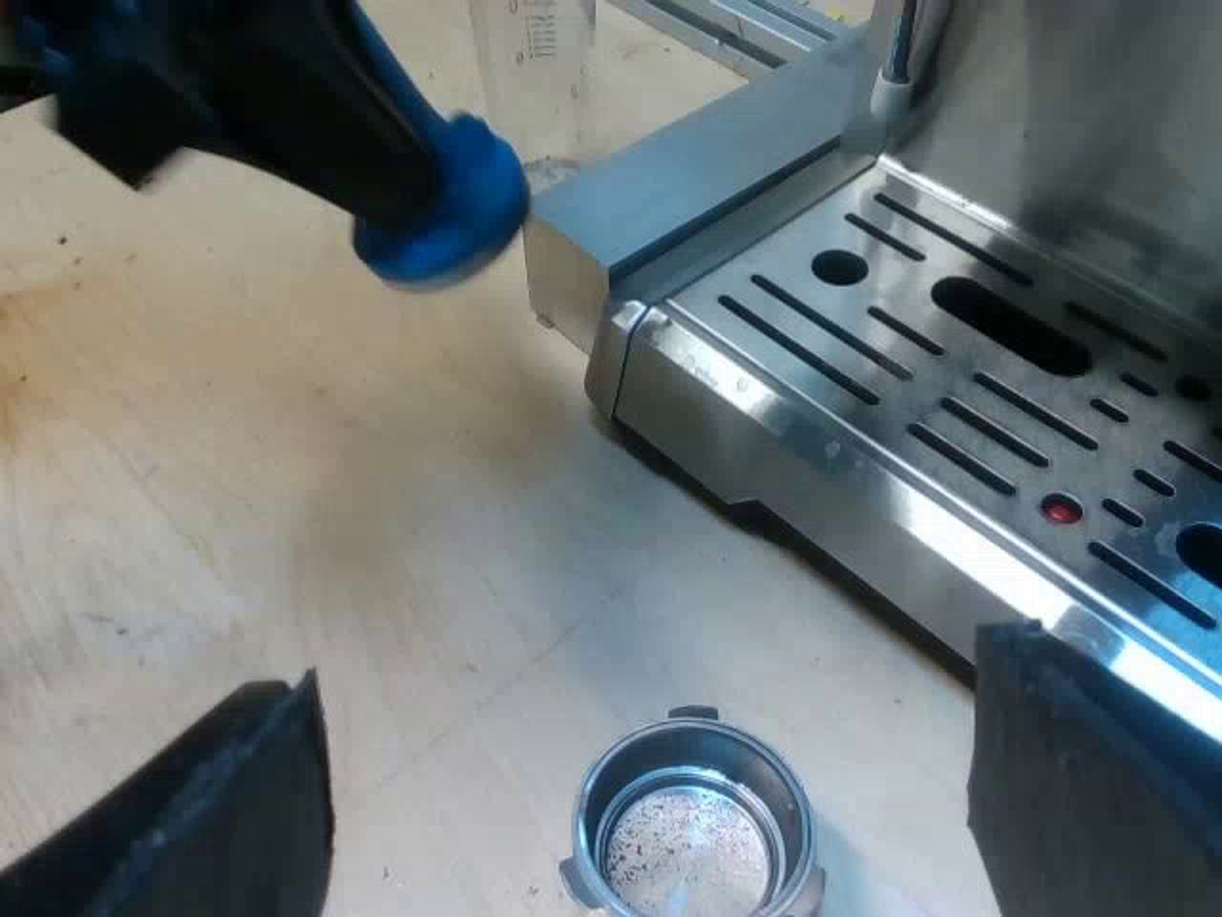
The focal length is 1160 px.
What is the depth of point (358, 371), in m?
0.449
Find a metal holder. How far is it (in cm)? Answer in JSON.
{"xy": [594, 826], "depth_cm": 30.0}
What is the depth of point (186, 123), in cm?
22.7
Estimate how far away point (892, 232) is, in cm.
40.5
